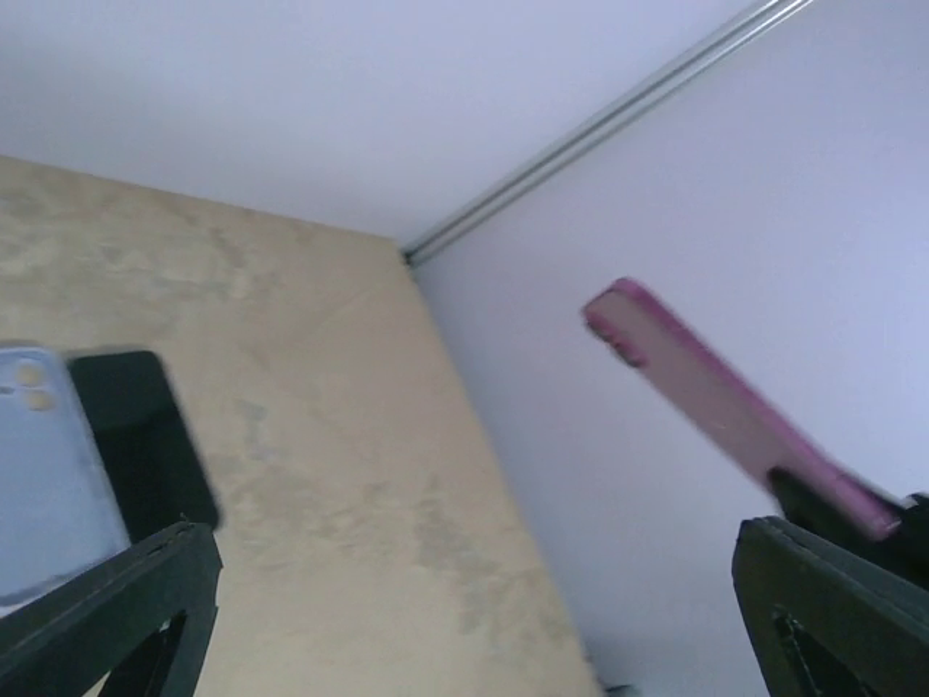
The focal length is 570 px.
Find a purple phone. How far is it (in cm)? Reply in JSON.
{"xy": [624, 315], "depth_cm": 23.6}
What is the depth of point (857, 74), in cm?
65.1
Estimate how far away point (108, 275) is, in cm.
43.9
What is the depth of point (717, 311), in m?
0.732
